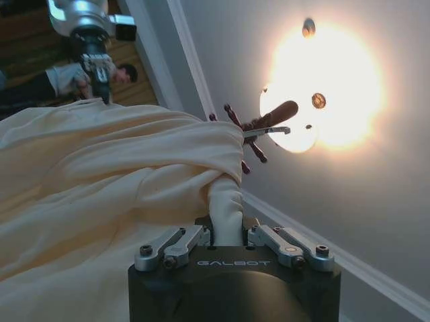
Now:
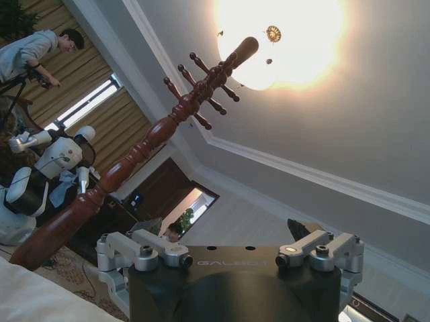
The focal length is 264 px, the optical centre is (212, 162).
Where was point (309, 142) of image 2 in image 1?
[339, 218]
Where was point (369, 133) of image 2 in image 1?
[410, 225]
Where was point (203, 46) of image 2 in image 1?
[247, 99]
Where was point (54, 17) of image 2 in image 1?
[121, 50]
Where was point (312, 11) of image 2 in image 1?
[362, 86]
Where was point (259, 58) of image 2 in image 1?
[299, 121]
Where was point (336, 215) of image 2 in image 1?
[358, 307]
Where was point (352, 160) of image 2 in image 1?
[385, 250]
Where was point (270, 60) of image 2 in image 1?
[309, 126]
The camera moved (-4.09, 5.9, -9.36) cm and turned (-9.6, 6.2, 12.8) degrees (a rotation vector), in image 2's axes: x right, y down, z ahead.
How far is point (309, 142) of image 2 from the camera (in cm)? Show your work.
Match in image 1: (339, 218)
Lens distortion: small
With the camera's turn undone = (339, 218) rotated by (9.6, -6.2, -12.8) degrees = (308, 147)
Parallax in y = 147 - 142 = 5 px, too small to triangulate
Depth ≈ 276.0 cm
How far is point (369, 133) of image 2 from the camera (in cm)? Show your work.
Match in image 1: (410, 225)
Lens distortion: small
With the camera's turn undone = (410, 225) rotated by (9.6, -6.2, -12.8) degrees = (370, 139)
Parallax in y = 139 - 133 = 6 px, too small to triangulate
Depth ≈ 214.6 cm
